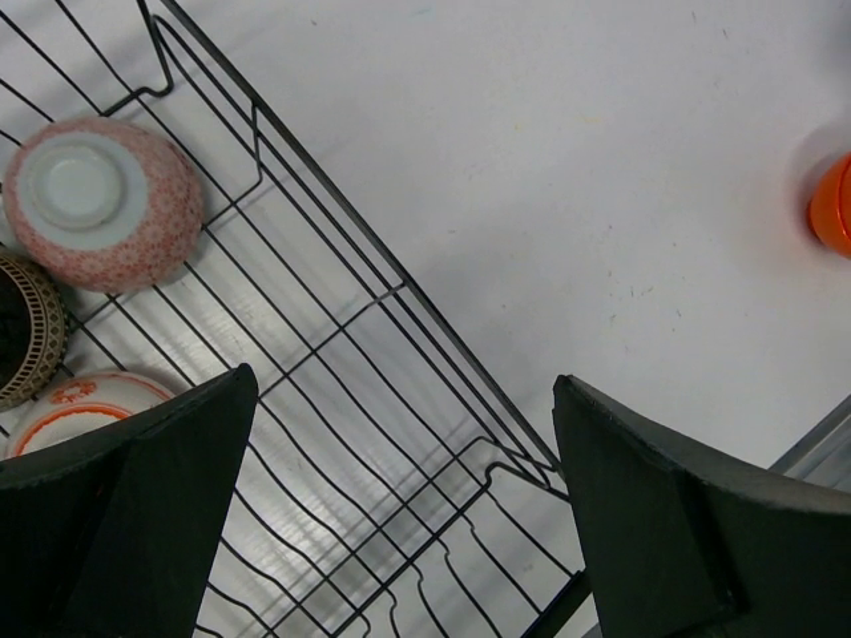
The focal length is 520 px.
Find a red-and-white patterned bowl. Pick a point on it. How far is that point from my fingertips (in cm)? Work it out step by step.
Where the fingertips would meet: at (402, 384), depth ≈ 14.9 cm
Red-and-white patterned bowl: at (101, 196), depth ≈ 29.6 cm
Ahead = object depth - fingertip depth = 29.6 - 14.9 = 14.7 cm
Right of the fingertips ≈ -17.9 cm
Down from the fingertips ≈ -9.0 cm
Distance = √(ahead² + right² + down²) = √(14.7² + (-17.9)² + (-9.0)²) = 24.8 cm
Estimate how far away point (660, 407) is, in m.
0.472
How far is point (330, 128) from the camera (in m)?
0.406
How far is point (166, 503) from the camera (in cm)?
10.0
